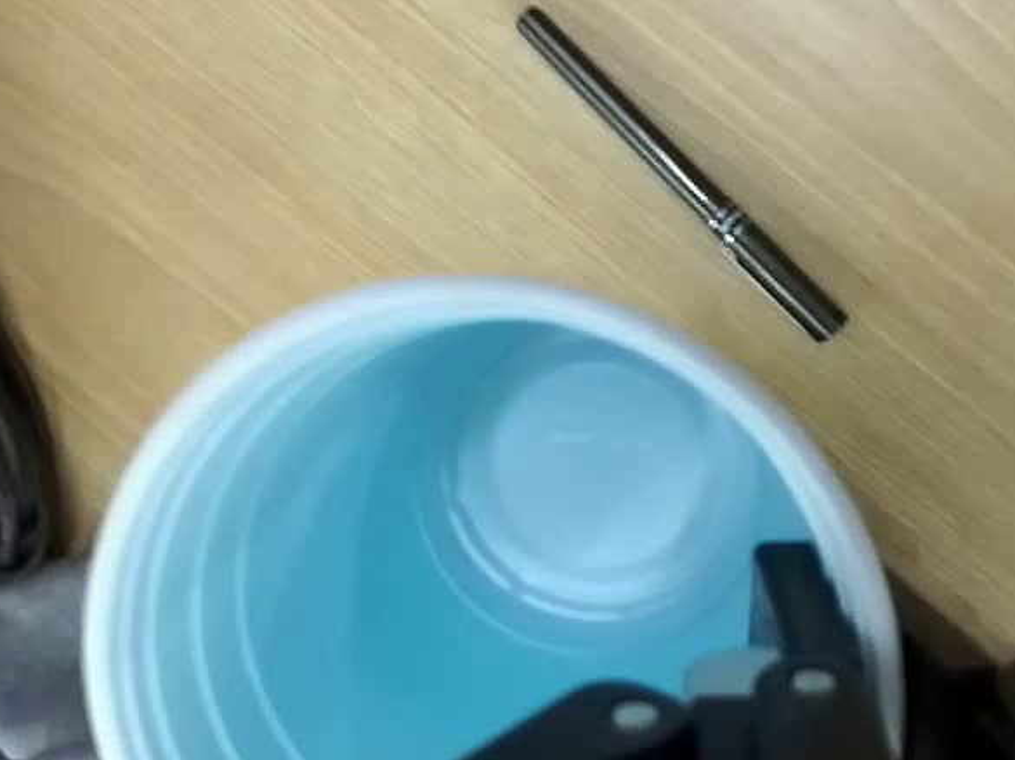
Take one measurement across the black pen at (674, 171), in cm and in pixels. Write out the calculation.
Physical span ≈ 13.5 cm
Edge pixels: (520, 17), (835, 332)
Span in the image = √((835 - 520)² + (332 - 17)²) = 445 px
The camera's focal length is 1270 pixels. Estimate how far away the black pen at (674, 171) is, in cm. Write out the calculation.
Distance from the camera = focal length · physical span / span in the image = 1270 · 13.5 / 445 = 38.5 cm
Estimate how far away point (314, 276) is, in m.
0.433
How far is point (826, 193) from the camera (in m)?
0.383
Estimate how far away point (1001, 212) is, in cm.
37.3
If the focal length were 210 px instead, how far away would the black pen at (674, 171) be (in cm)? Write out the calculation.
Distance from the camera = focal length · physical span / span in the image = 210 · 13.5 / 445 = 6.4 cm
